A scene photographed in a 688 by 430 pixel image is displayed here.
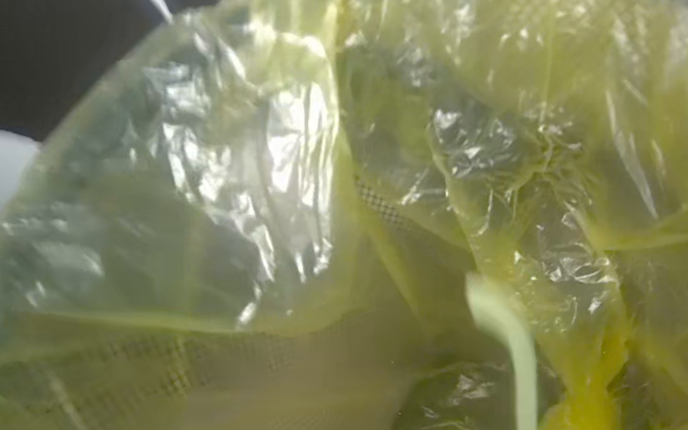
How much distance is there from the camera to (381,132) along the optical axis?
189 millimetres

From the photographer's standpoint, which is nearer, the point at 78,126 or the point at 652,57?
the point at 652,57

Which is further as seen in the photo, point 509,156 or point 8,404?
point 509,156

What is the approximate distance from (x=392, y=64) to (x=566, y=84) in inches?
2.07

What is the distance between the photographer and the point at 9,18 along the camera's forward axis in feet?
1.062

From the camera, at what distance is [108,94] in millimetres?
176

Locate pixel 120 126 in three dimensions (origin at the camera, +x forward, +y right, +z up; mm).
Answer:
(175, -55, 20)

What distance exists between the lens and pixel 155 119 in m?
0.177

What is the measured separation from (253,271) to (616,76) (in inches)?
4.93

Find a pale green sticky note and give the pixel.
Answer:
[525,407]

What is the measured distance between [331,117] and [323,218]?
31 mm

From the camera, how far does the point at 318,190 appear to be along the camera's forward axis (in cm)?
18.8

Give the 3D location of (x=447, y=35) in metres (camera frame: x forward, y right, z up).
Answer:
(0.170, 0.032, 0.048)

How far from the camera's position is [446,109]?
0.602 ft

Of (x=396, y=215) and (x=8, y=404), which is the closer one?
(x=8, y=404)

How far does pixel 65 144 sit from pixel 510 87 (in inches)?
4.78

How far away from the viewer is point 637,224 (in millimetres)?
186

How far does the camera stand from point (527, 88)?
0.173m
